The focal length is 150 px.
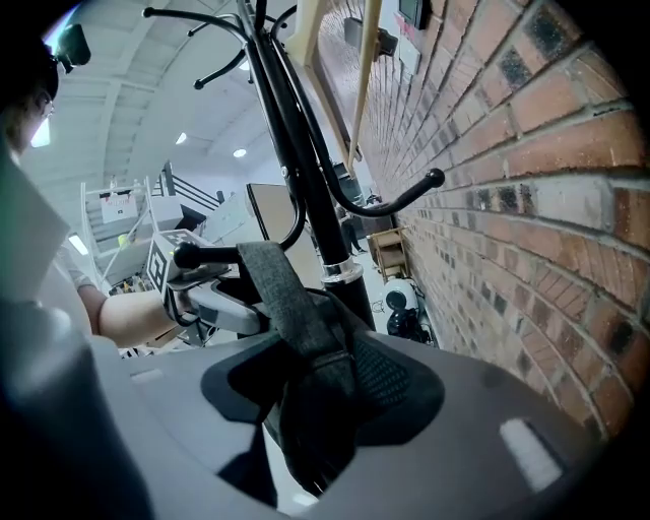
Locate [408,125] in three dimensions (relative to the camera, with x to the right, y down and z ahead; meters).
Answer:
(0.344, -0.552, 0.469)

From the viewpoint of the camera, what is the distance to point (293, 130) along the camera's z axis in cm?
12.9

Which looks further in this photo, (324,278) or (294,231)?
(324,278)

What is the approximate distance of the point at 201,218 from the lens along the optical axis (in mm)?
3464

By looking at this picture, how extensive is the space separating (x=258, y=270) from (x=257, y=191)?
2027 mm

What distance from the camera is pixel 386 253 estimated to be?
1.67 metres

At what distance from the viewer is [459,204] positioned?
14.06 inches

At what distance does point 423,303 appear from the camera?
1.23 metres

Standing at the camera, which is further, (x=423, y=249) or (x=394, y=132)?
(x=423, y=249)

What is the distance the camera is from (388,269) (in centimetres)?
170.8

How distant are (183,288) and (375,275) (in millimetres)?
2561

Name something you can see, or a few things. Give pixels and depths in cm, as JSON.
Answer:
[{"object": "strap", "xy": [288, 304], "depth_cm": 9.4}]

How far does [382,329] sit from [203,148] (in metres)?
6.74

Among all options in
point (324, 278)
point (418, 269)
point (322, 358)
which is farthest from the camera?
point (418, 269)

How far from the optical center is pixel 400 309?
1097 mm

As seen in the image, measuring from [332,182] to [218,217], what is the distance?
2.48m

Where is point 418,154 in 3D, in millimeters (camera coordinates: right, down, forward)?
(394, -439, 516)

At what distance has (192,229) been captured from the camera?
3275 millimetres
